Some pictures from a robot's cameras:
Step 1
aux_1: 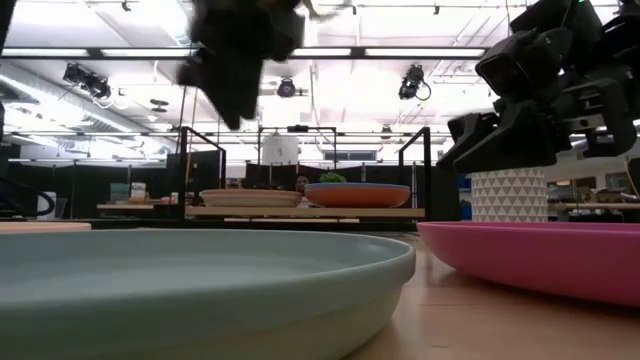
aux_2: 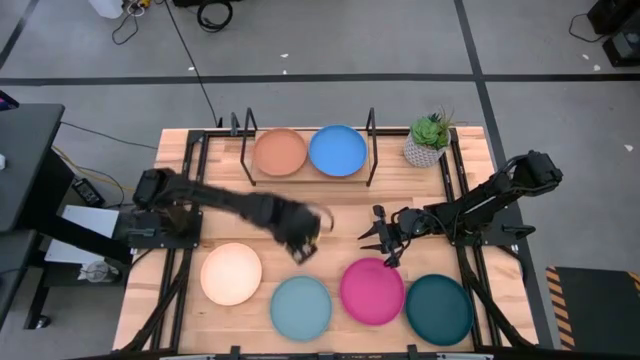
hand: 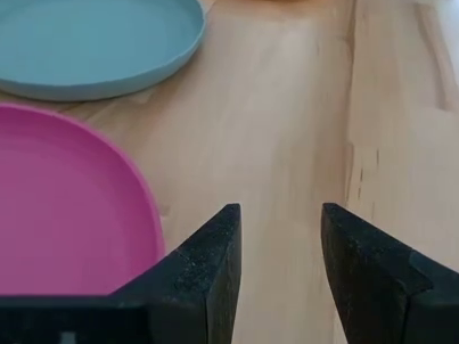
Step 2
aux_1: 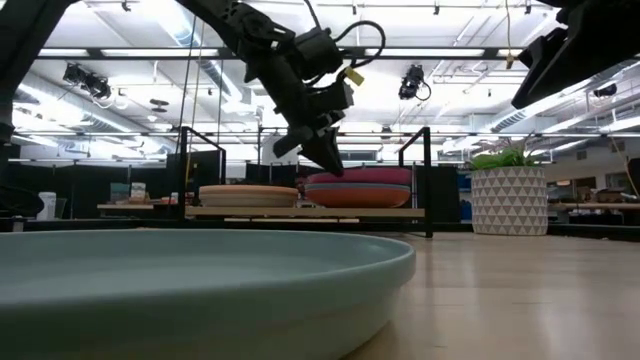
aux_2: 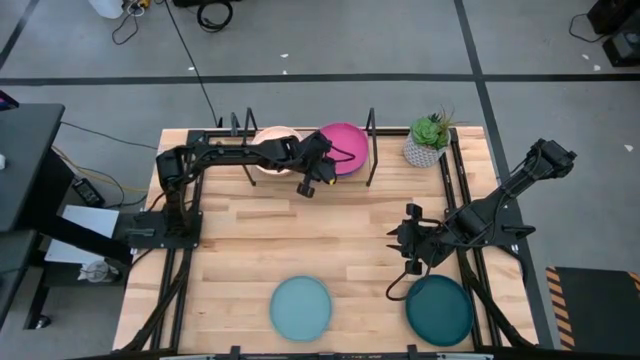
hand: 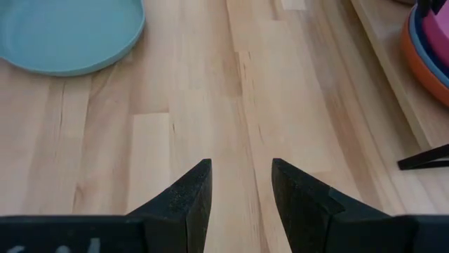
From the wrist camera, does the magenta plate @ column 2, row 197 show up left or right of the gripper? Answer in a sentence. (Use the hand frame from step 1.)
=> The lateral correction needed for the magenta plate @ column 2, row 197 is to the left.
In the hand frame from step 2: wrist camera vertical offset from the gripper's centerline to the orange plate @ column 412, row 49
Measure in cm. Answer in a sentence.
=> From the hand camera's perspective, the orange plate @ column 412, row 49 is offset from the gripper centerline by 4.9 cm up.
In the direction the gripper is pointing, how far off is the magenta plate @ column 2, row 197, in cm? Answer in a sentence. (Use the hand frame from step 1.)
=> Moving straight along its axis, the tool tip reaches the level of the magenta plate @ column 2, row 197 after 6.3 cm.
